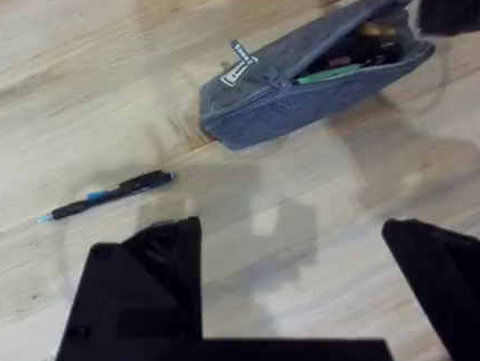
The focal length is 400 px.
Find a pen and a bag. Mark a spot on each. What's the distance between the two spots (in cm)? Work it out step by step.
Pen: pixel (155, 178), depth: about 42.1 cm
Bag: pixel (258, 104), depth: about 35.8 cm
Gap in the image plane: about 11.7 cm
Depth gap = 42.1 - 35.8 = 6.3 cm
Total distance = sqrt(gap in the image plane^2 + depth gap^2) = sqrt(11.7^2 + 6.3^2) = 13.3 cm
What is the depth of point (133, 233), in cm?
42.8
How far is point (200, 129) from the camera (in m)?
0.43
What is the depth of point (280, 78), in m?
0.34
